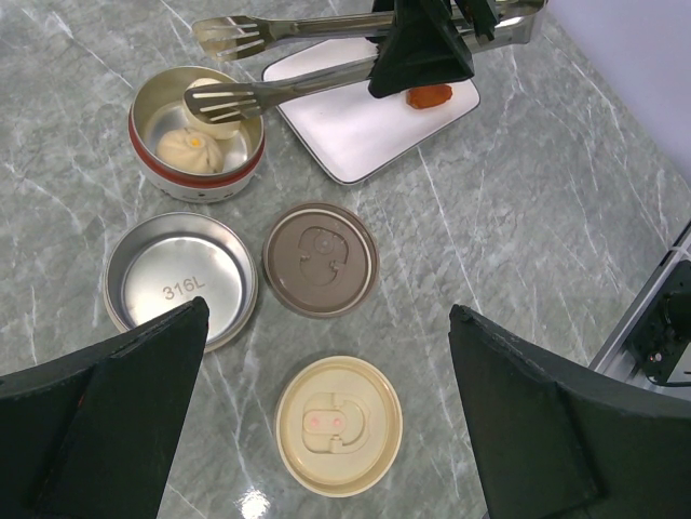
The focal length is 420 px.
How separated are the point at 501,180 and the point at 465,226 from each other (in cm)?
9.5

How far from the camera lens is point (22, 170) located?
14.08 inches

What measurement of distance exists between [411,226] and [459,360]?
13.75 inches

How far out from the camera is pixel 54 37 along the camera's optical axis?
39.9cm

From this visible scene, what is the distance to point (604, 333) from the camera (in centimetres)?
52.9

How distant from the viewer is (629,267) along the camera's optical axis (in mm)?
579

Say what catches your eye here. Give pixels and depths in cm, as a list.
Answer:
- brown lid (320, 260): 42.1 cm
- cream lid (338, 425): 38.2 cm
- empty steel tin (179, 281): 36.8 cm

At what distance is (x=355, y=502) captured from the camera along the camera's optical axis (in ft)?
1.228

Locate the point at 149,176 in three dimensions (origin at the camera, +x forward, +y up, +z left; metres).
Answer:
(0.373, 0.076, 0.173)

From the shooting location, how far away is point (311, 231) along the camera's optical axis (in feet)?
1.399

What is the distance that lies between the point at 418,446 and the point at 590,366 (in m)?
0.252

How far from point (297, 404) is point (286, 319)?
0.078 metres

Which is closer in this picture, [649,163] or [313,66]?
[313,66]

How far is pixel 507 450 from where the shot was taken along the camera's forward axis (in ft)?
0.315

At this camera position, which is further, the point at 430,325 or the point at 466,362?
the point at 430,325

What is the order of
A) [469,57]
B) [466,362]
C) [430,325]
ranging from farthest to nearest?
[430,325], [469,57], [466,362]

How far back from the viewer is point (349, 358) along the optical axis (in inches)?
15.30

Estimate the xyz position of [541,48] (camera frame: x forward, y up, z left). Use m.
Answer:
(0.651, 0.333, -0.307)
